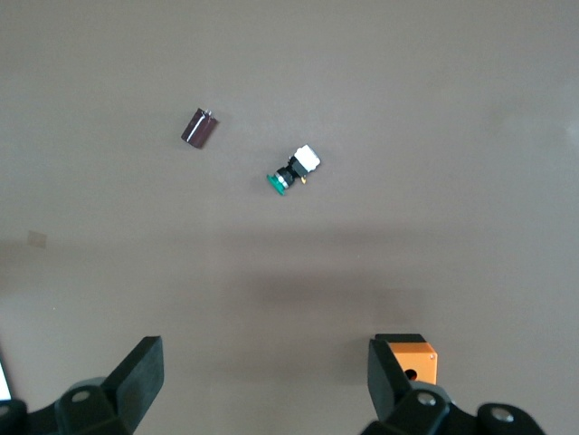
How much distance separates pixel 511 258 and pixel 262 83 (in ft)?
1.54

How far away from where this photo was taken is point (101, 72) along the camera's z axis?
0.52m

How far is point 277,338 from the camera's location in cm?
57.0

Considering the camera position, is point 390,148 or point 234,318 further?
point 234,318

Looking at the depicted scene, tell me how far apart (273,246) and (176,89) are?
0.913ft

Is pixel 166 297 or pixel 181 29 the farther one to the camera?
pixel 166 297

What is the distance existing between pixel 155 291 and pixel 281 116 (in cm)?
34.1

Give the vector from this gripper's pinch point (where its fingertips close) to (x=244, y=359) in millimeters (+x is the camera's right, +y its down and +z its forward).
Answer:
(-67, 171, 411)

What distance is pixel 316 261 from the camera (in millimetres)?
552

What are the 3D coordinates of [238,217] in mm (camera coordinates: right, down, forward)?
(-83, -3, 544)

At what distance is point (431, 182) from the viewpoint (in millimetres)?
533

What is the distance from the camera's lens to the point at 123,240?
1.809ft

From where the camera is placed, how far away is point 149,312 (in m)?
0.57

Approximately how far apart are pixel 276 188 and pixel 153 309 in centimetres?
28.2

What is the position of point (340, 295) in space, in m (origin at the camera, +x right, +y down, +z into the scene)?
(0.078, 0.123, 0.559)

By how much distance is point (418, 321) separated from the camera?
1.847 feet

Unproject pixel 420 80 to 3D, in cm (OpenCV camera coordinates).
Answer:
(18.9, -20.4, 51.3)

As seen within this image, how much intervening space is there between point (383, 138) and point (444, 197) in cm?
13.2

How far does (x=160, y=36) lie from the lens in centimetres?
51.0

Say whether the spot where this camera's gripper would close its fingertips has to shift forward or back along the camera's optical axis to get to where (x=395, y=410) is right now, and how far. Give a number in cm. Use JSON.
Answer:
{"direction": "back", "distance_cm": 6.1}

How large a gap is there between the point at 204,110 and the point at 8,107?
29.9 centimetres

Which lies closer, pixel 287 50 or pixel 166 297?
pixel 287 50

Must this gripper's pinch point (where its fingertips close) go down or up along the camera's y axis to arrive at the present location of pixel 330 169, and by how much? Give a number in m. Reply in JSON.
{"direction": "up", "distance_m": 0.135}

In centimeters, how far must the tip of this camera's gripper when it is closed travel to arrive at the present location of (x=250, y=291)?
40.4

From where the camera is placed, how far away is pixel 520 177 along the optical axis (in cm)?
53.0
